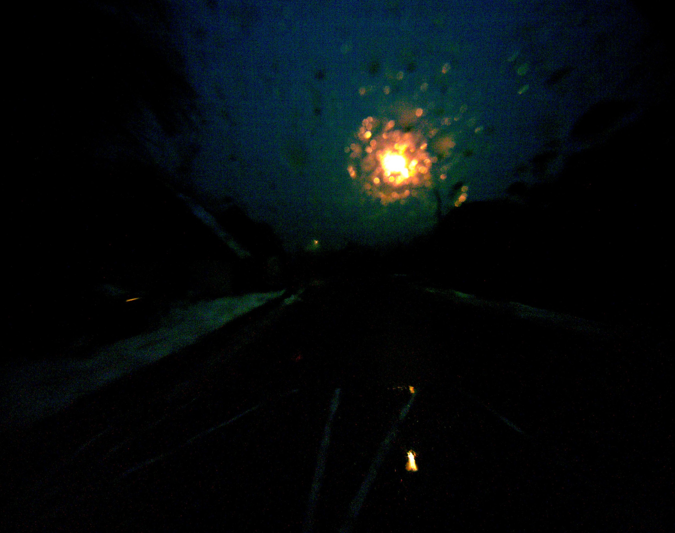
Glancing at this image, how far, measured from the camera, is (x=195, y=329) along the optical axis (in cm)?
607

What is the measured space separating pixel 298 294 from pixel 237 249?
5.13 m

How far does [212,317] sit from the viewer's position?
7.43 m

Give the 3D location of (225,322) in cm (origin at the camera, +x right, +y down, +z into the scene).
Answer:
(-324, 153, 677)

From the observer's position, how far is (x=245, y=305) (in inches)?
386

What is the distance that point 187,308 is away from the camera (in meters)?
10.7

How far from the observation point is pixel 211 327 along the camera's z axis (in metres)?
6.15

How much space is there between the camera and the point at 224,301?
12.9 meters

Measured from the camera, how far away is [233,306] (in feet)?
32.1

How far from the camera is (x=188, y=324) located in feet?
21.8

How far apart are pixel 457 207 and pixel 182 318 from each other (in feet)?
127

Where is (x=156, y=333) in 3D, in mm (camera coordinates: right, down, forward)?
(-4244, 1505, 5514)

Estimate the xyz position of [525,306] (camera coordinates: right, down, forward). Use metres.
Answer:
(6.50, 1.30, 8.25)

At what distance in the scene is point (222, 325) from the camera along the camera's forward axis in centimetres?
650

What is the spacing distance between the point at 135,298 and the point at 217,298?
976 cm
